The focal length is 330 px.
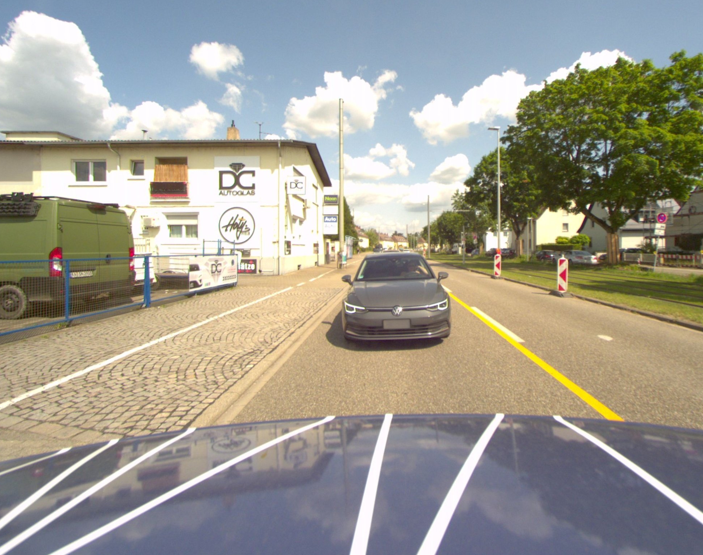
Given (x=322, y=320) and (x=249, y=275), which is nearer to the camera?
(x=322, y=320)

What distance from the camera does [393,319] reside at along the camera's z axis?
4.74 metres

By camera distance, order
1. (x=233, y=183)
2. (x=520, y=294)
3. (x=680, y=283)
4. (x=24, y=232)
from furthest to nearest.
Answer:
(x=233, y=183) → (x=680, y=283) → (x=520, y=294) → (x=24, y=232)

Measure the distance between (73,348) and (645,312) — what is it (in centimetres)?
1163

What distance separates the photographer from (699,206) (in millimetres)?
26828

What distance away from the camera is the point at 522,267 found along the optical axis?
2525cm

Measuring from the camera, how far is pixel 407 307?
4857 mm

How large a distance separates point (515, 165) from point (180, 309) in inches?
931

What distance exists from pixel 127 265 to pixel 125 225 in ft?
5.60

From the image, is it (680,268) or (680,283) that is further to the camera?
(680,268)

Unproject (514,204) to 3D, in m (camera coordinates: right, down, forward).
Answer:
(18.20, -8.10, 34.07)

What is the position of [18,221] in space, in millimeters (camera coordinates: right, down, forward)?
(-6553, -1157, 7334)

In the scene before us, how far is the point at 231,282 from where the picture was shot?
41.8 ft

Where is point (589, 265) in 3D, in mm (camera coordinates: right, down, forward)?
(18170, -877, 22943)

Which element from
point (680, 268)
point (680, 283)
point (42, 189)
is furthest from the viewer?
point (680, 268)

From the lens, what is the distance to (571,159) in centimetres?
2127

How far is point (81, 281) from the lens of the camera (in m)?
7.99

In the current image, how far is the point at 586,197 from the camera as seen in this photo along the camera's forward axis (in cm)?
2043

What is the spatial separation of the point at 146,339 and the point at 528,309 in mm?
8352

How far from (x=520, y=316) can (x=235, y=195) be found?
15993 mm

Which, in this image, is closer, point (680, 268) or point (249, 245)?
point (249, 245)

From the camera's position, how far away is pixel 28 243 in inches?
290

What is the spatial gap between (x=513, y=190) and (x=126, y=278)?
37.3 m
